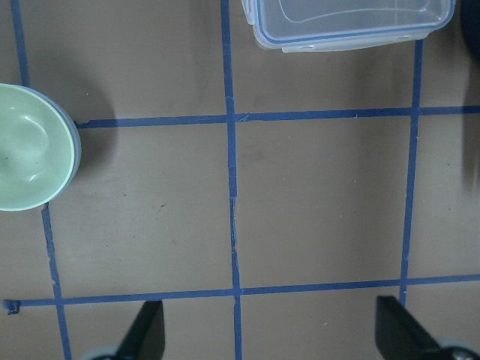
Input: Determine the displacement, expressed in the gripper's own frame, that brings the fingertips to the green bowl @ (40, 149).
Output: In the gripper's own frame, the offset from the fingertips to the green bowl @ (40, 149) is 0.259 metres to the left, 0.065 metres up and 0.275 metres forward.
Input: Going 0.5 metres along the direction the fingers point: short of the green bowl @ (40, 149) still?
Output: no
